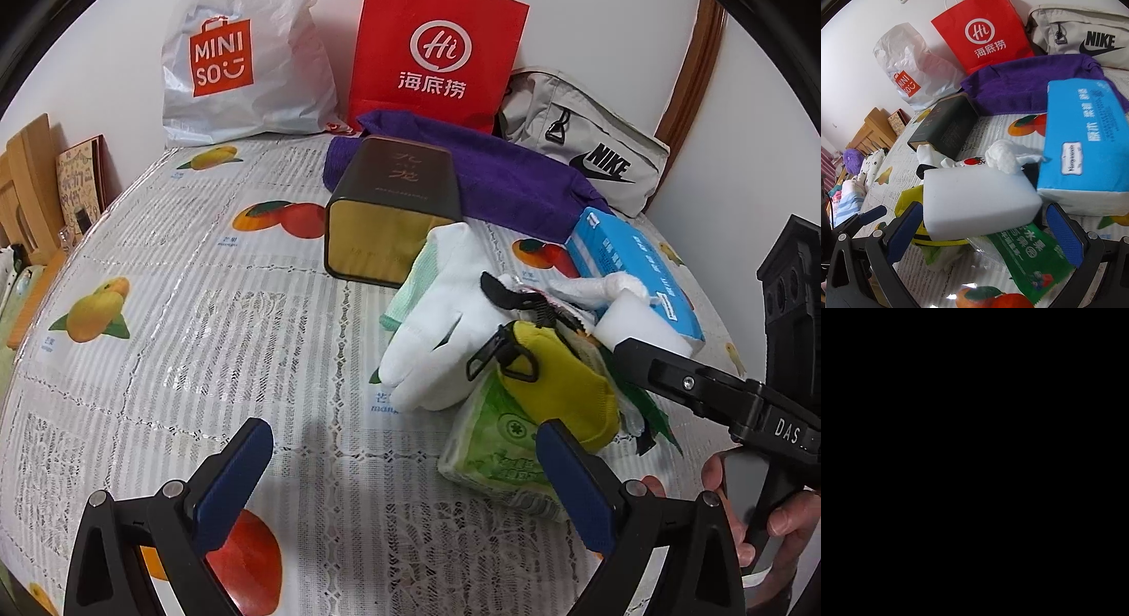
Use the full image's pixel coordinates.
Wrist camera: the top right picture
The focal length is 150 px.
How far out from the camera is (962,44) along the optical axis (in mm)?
352

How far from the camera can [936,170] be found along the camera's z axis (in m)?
0.11

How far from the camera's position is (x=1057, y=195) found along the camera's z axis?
8.7cm

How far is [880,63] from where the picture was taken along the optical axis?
1.143 feet

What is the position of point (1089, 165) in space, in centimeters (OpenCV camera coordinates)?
(7.6, 0.6, 7.5)

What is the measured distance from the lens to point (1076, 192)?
0.243 feet

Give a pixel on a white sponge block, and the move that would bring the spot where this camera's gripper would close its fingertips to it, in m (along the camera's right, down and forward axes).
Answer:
[979,199], offset (-0.007, -0.014, -0.036)

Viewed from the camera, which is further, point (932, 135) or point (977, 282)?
point (932, 135)

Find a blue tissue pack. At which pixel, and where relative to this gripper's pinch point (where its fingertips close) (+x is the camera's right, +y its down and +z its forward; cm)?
(1090,147), offset (7.3, -4.9, -4.7)

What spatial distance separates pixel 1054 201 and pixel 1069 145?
4.5 cm

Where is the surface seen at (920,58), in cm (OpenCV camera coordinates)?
(-17.0, -29.3, 35.3)

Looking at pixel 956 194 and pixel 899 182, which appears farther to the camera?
pixel 899 182

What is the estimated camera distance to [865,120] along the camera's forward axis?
30.38 inches

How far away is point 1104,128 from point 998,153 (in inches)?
3.56

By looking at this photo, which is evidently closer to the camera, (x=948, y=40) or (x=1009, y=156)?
(x=1009, y=156)

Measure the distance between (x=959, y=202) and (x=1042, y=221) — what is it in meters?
0.08

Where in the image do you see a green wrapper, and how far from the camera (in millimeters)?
(1029, 256), 87 millimeters

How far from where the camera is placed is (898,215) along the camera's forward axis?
115 millimetres

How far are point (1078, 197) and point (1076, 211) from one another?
0.04 meters

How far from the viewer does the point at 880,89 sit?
70.2 cm
